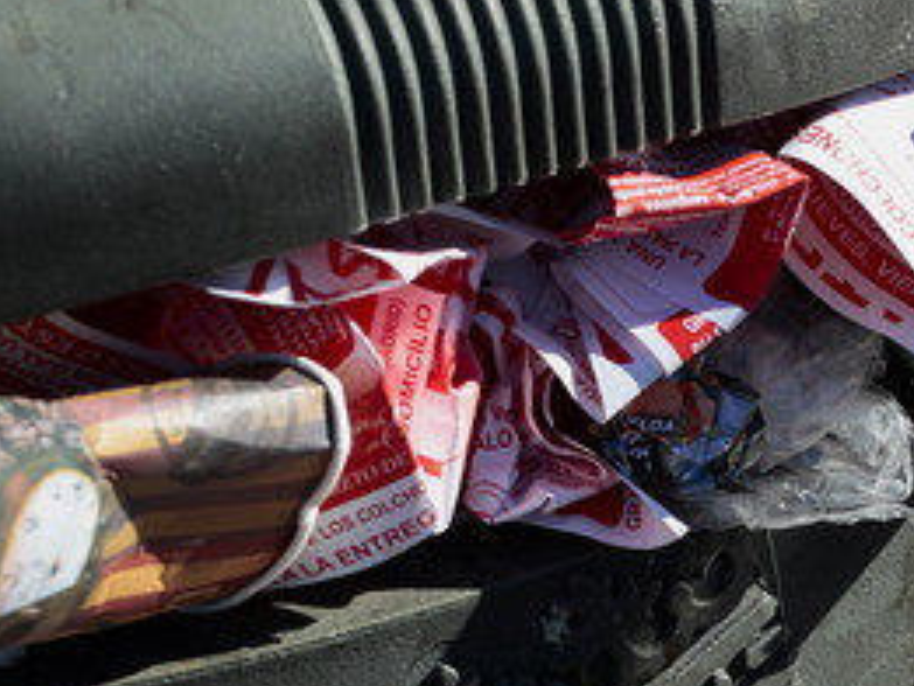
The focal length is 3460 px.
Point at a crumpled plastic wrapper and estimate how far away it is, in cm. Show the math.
Pixel: (775, 428)
Edges: (590, 439), (912, 421)
Size in the image = sqrt((912 - 590)^2 + (439 - 421)^2) = 323 px
True size ≈ 7.5 cm
Depth = focal length * true size / size in the image = 3460 * 7.5 / 323 = 80.3 cm
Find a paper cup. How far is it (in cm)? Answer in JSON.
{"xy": [75, 502], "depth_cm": 68.2}
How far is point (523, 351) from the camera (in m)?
0.77
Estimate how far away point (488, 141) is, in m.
0.71
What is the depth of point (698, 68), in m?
0.73
